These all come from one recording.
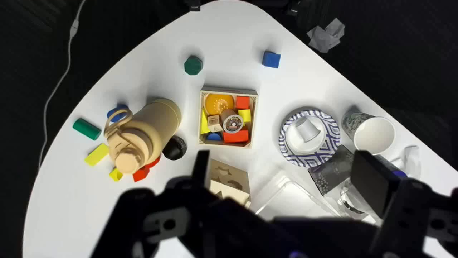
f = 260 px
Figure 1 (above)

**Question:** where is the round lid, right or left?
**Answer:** left

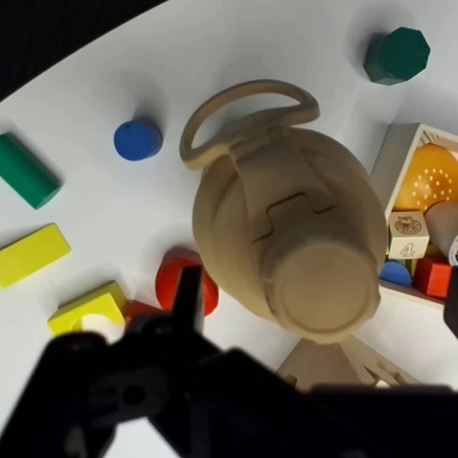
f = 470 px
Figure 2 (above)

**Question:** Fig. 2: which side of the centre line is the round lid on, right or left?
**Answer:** right

